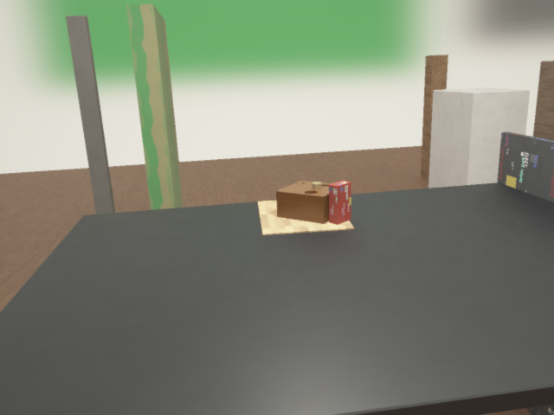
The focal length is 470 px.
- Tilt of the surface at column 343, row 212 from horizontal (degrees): 90
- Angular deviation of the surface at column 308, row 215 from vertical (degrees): 0
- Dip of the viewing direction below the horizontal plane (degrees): 16
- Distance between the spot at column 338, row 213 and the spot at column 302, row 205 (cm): 9
